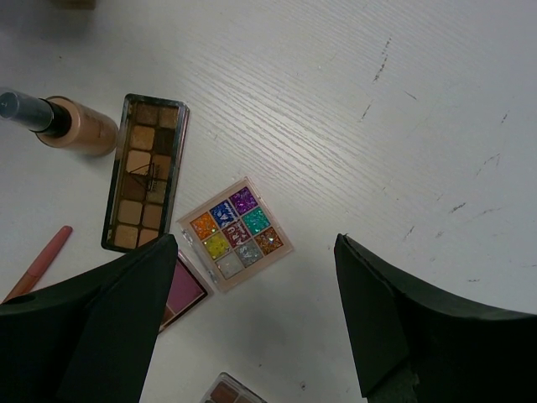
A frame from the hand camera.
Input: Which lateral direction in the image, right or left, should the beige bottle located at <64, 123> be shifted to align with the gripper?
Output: right
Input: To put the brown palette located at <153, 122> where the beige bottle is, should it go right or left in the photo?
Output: left
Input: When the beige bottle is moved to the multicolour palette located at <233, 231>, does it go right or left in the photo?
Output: right
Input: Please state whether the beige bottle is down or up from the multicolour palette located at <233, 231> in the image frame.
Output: up
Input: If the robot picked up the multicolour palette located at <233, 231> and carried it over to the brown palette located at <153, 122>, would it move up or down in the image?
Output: up
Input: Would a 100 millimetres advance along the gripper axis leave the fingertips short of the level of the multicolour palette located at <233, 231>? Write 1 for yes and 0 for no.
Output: 0
